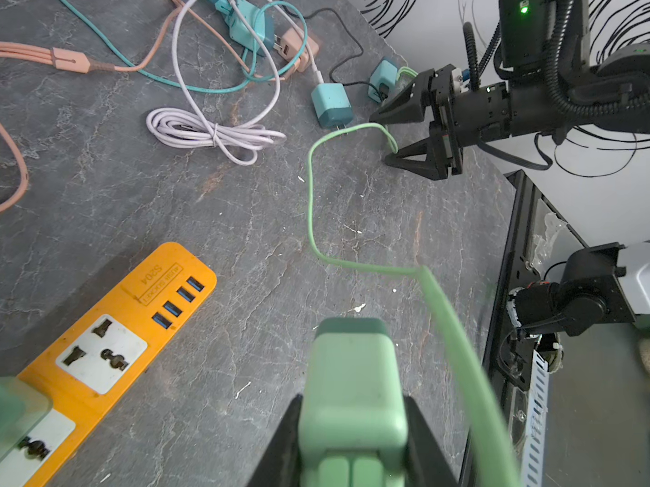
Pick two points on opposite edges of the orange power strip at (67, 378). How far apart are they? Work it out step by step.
True span ≈ 4.9 cm
Edge pixels: (40, 355), (107, 412)
Span in the image = √((107 − 40)² + (412 − 355)²) = 88 px
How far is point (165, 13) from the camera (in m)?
0.33
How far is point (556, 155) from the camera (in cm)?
59.2
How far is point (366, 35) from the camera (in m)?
0.51
